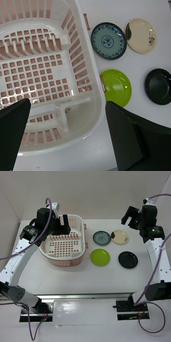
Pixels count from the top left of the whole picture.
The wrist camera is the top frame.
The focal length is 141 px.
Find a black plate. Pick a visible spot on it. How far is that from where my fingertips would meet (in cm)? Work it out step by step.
Where the fingertips would meet: at (67, 102), depth: about 14.9 cm
Black plate: at (160, 86), depth: about 57.2 cm
Ahead = object depth - fingertip depth = 57.2 - 14.9 = 42.3 cm
Right of the fingertips: about 37.0 cm
Down from the fingertips: about -1.7 cm
Straight-line distance = sqrt(ahead^2 + right^2 + down^2) = sqrt(42.3^2 + 37.0^2 + (-1.7)^2) = 56.2 cm
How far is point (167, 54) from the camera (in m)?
0.61
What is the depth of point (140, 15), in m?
0.60
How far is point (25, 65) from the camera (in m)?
0.45
